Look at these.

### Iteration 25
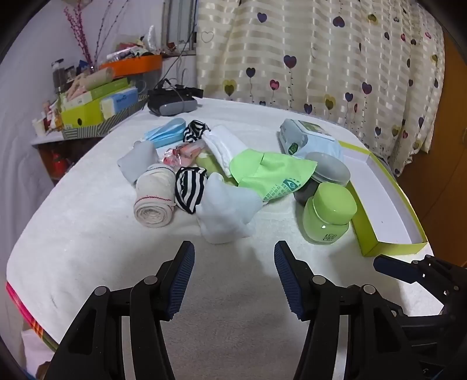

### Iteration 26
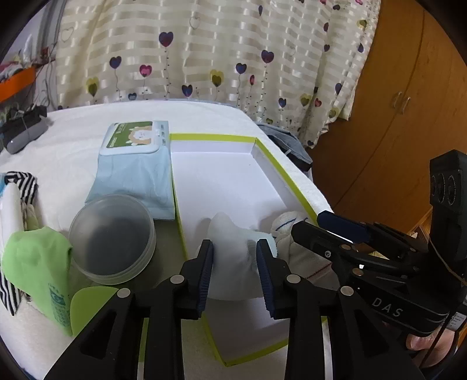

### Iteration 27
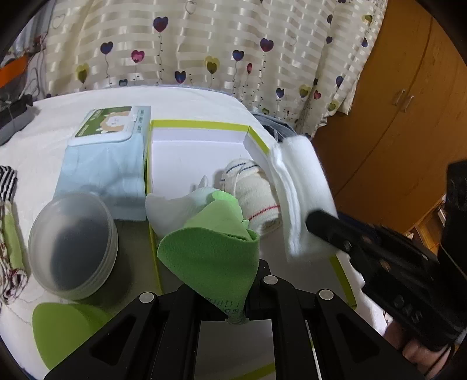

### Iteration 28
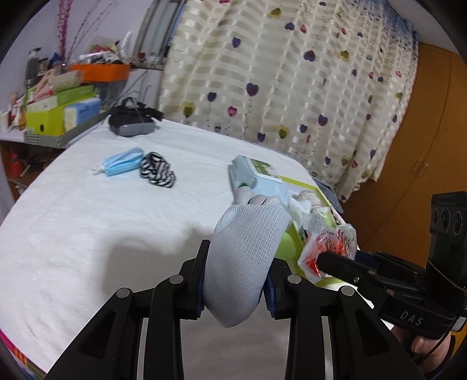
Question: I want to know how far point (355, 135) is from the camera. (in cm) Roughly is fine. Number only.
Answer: 84

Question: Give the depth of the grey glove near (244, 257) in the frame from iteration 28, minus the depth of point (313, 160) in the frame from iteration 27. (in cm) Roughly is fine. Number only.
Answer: -5

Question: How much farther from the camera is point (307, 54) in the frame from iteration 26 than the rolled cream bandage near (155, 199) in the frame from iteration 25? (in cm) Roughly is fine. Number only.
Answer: 40

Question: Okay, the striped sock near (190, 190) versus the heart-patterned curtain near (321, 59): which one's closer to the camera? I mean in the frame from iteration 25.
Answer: striped sock

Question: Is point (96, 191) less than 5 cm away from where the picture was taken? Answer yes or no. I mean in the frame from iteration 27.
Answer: no

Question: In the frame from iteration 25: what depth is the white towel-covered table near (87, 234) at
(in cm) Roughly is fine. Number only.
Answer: 17

